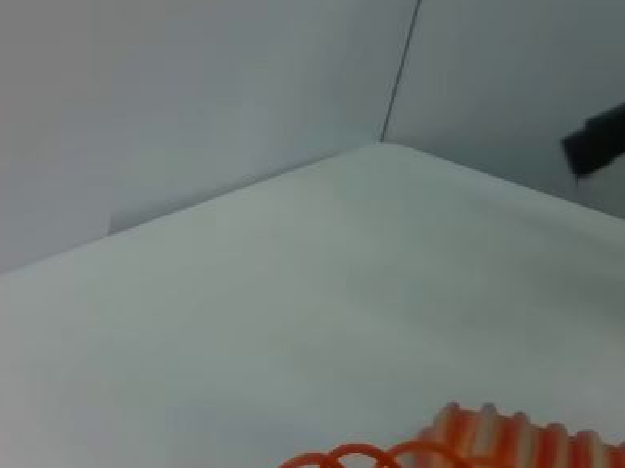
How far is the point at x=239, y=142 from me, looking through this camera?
68.8 cm

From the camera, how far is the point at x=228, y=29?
62.3 cm

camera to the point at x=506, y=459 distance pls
39.6 cm

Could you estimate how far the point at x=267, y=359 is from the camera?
49.9 cm

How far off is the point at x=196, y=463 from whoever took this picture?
40.7 cm

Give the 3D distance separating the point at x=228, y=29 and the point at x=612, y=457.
35.2 cm

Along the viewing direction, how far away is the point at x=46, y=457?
39.1 cm

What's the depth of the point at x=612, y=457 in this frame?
41.2 cm

